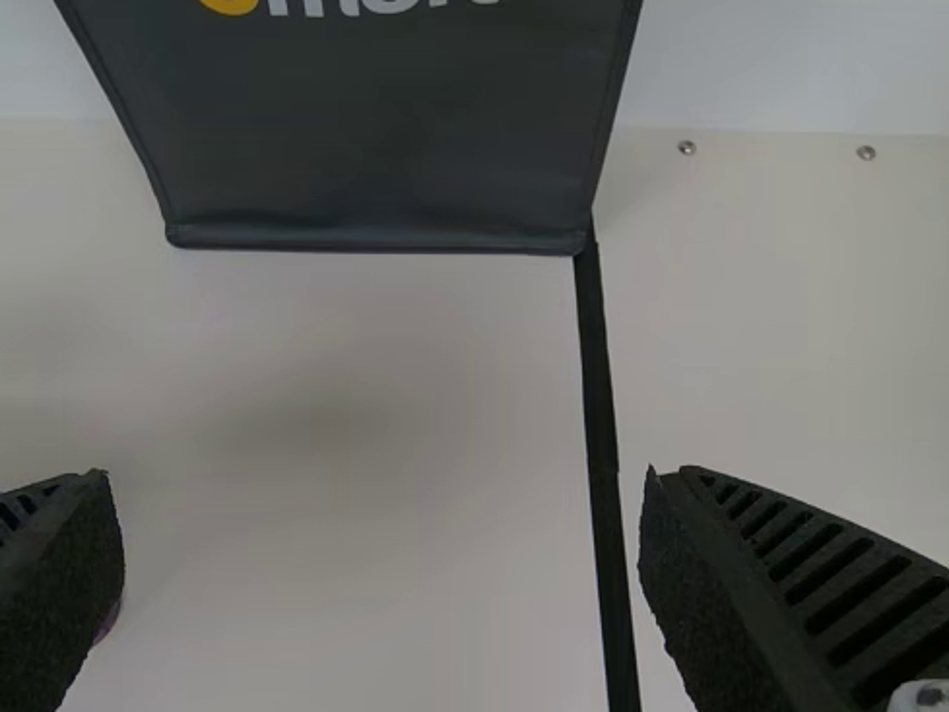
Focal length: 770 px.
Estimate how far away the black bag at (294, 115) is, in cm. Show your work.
Real size ≈ 28.6 cm
Edge pixels: (119, 115), (612, 115)
Size in the image = 612 - 119 = 493 px
Depth = focal length * real size / size in the image = 770 * 28.6 / 493 = 44.7 cm
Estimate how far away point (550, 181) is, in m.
0.488
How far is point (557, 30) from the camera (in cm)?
38.8
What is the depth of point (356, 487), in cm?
46.2
